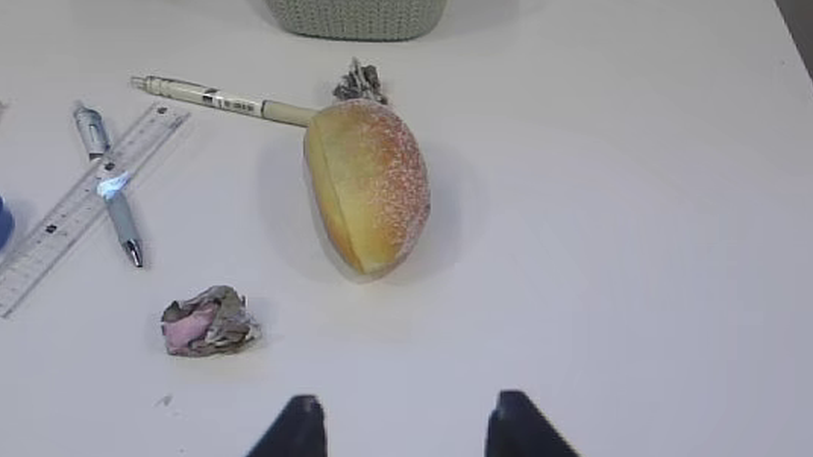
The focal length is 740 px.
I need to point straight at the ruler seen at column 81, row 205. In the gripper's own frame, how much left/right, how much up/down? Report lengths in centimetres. left: 17.7 cm, then down: 7.6 cm
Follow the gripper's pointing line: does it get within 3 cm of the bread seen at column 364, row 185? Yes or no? no
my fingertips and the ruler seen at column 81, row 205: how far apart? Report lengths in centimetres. 36.2 cm
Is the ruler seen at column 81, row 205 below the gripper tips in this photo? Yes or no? no
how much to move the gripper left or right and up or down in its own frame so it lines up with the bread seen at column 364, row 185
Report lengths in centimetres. left: 1.4 cm, then down: 4.8 cm
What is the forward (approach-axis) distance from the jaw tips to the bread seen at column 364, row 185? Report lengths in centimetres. 25.4 cm
